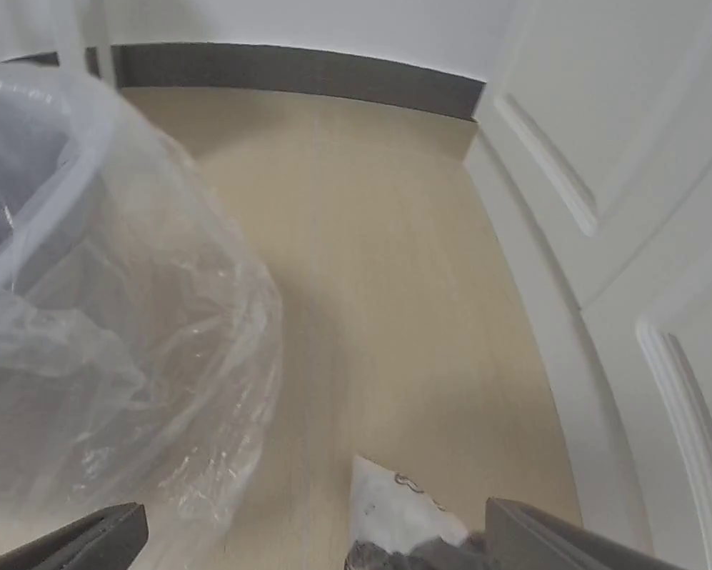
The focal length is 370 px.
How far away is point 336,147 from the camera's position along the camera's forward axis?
23.81 inches

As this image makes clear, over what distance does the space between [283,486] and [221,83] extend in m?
0.752

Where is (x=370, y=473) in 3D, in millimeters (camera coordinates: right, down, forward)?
(13, 135, 248)

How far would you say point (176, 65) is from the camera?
25.43 inches

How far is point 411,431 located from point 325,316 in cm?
14.1

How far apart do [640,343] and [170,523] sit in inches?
15.29

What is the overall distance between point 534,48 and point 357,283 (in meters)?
0.382

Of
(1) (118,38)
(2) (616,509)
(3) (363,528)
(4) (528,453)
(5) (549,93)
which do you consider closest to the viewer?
(3) (363,528)

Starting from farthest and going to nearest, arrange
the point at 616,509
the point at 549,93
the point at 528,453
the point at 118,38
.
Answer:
1. the point at 118,38
2. the point at 549,93
3. the point at 528,453
4. the point at 616,509

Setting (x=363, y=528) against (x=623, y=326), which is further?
(x=623, y=326)

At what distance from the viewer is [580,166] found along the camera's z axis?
0.348m

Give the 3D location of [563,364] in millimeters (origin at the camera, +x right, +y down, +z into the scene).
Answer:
(219, 78, 359)

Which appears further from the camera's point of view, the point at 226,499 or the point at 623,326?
the point at 623,326

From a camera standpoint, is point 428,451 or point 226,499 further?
point 428,451

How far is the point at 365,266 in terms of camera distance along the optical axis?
0.434m

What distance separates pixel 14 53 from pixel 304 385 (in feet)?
3.062

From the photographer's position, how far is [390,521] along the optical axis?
20.7 cm

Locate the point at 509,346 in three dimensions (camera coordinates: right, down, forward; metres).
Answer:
(0.174, 0.066, 0.402)

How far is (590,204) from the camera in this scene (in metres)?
0.333

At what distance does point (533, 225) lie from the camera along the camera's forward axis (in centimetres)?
43.7

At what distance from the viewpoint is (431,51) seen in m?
0.688

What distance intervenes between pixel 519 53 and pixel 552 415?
461mm

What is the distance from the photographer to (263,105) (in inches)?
26.37
